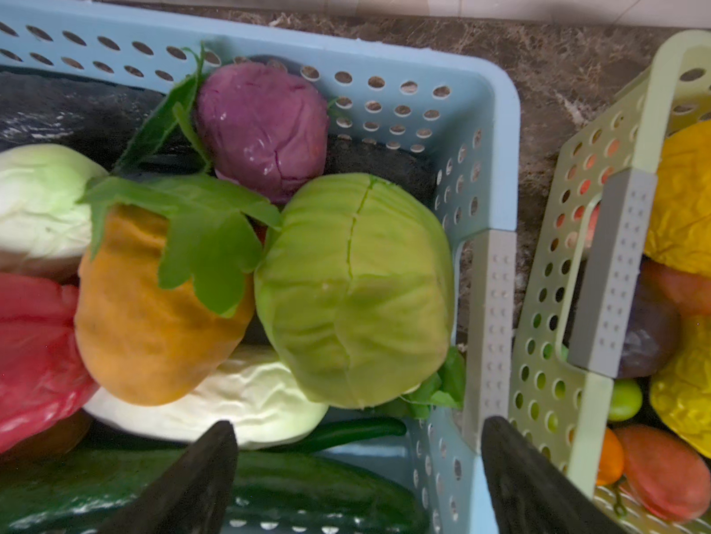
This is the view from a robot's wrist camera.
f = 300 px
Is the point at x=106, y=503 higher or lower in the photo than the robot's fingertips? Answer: lower
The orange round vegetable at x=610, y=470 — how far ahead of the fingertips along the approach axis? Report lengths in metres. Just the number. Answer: 0.03
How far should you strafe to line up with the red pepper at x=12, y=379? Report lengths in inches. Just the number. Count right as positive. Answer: -4
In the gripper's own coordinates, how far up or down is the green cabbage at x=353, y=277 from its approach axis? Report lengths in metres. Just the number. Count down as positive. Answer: -0.04
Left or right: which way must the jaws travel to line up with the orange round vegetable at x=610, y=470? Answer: right
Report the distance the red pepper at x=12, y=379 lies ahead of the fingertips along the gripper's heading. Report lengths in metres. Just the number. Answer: 0.01
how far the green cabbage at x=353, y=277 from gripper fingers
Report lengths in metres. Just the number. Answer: 0.05
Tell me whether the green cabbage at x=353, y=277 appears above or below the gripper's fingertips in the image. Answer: above
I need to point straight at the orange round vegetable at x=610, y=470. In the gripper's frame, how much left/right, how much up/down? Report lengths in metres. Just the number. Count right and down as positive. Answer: 0.14, 0.08
